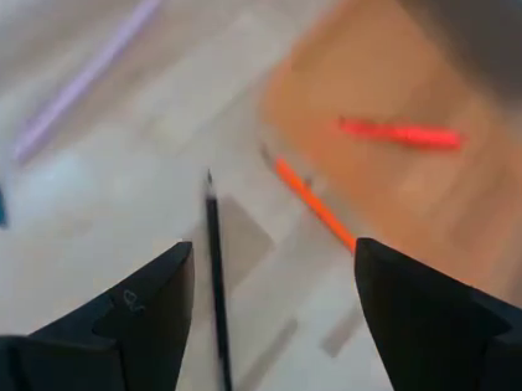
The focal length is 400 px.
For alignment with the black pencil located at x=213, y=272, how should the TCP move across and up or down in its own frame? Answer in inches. The gripper should go 1.0 in to the left and 3.3 in down.
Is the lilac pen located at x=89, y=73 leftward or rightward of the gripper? left
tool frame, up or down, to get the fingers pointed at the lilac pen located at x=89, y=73 To aim directly at the lilac pen located at x=89, y=73, the end effector must shift, in its own frame, up.
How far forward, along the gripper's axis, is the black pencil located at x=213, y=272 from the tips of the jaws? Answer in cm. 12.6 cm along the approach axis.
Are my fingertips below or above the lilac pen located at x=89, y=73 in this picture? The fingertips appear below the lilac pen located at x=89, y=73 in the picture.
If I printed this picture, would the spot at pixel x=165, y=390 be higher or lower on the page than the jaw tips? In the picture, the spot at pixel x=165, y=390 appears lower than the jaw tips.
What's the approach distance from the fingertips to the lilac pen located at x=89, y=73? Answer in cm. About 15.7 cm.
